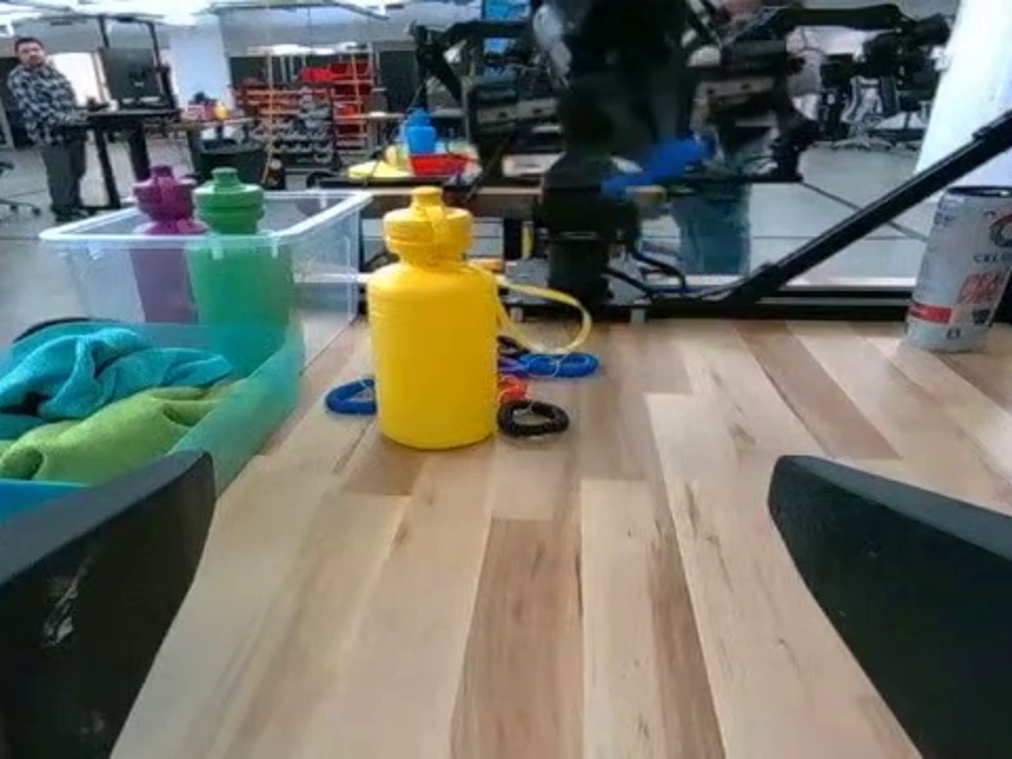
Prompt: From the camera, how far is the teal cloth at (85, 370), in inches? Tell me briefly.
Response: Somewhere near 17.7 inches.

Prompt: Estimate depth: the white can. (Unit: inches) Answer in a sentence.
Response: It's roughly 23.8 inches from the lens.

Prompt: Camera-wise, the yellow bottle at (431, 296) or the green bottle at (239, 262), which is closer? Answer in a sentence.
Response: The yellow bottle sits closer.

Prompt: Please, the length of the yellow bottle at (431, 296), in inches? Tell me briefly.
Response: Looks like 7.1 inches.

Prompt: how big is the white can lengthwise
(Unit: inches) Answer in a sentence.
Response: It's 5.9 inches long.

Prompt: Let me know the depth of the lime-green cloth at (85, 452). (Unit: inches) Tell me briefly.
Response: About 15.6 inches from the camera.

